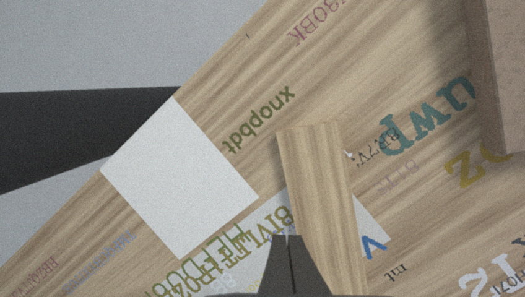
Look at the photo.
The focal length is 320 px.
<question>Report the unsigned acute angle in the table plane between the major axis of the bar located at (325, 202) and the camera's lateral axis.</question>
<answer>78°</answer>
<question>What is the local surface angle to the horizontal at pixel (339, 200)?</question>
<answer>0°</answer>
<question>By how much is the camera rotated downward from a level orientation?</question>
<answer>74°</answer>
